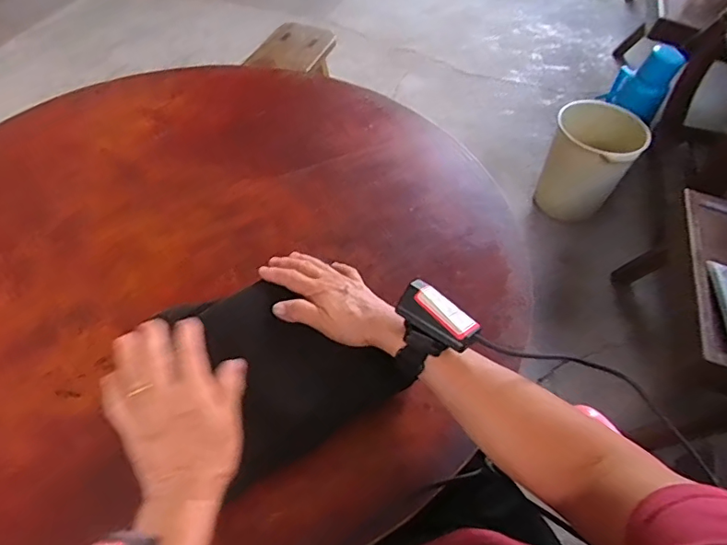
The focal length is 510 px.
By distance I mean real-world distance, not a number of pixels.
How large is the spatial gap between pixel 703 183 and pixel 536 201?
56.1 centimetres

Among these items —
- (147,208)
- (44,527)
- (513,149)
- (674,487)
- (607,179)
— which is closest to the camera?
(674,487)

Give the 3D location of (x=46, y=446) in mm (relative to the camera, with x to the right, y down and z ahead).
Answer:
(-297, 164, 466)

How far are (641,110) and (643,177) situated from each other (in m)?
0.294

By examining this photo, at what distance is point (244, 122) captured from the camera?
29.97 inches

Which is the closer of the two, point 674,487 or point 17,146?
point 674,487

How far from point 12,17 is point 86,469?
7.739 feet

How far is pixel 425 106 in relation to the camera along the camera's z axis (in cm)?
167.5

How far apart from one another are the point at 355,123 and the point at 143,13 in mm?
1459

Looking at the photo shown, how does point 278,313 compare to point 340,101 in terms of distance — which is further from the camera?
point 340,101

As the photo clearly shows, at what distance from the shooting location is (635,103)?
141.2cm

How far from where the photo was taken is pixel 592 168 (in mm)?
1238

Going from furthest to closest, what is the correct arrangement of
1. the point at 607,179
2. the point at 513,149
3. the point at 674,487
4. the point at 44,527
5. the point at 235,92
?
the point at 513,149 → the point at 607,179 → the point at 235,92 → the point at 44,527 → the point at 674,487

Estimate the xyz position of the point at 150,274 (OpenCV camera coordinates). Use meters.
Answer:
(-0.255, 0.003, 0.601)

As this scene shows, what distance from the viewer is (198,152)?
2.409 feet

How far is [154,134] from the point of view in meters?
0.749

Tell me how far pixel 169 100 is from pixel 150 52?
118.9 centimetres

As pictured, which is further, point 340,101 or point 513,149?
point 513,149

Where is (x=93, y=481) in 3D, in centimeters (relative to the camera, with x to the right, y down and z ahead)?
(-24.7, 19.1, 45.6)

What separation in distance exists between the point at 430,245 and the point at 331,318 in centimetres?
20.9

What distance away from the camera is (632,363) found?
1.170 m

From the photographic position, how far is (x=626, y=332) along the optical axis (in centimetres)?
118.8

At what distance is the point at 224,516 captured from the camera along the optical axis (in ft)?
1.384
